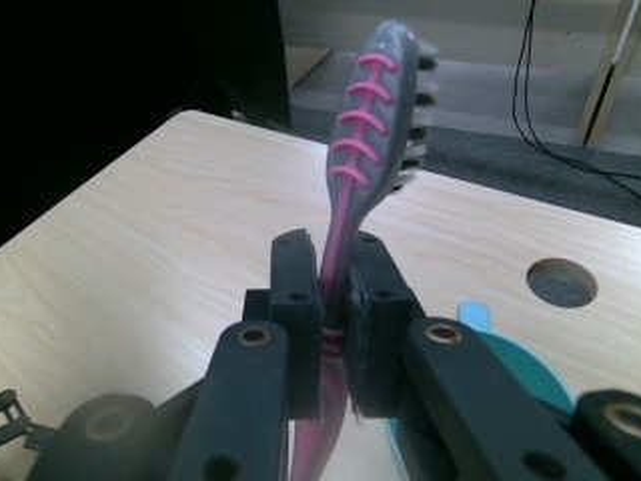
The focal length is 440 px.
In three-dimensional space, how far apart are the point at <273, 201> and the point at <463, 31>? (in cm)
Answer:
115.8
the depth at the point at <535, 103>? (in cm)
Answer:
155.1
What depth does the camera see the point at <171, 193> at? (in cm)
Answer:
52.4
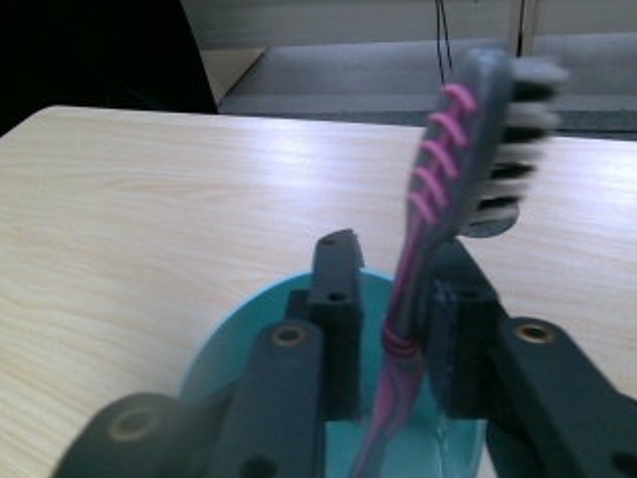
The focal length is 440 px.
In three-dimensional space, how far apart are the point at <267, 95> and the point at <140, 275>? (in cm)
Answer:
164.8
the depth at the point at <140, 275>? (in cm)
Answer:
31.8
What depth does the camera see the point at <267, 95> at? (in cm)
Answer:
184.2
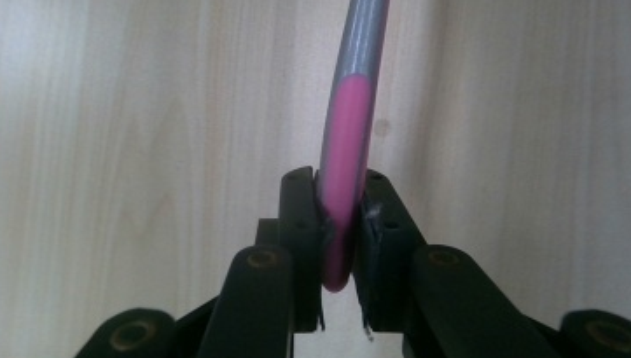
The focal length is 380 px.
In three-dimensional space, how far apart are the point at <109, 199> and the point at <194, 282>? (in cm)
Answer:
5.6
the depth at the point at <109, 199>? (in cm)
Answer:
17.0
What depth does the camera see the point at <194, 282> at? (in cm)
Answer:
16.0
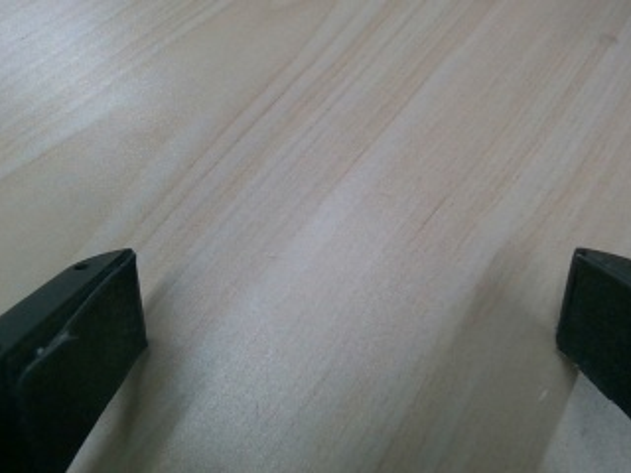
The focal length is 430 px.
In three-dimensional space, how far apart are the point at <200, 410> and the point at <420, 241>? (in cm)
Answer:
6.7
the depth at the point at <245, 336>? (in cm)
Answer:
10.2
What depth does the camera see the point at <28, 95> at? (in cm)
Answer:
13.3
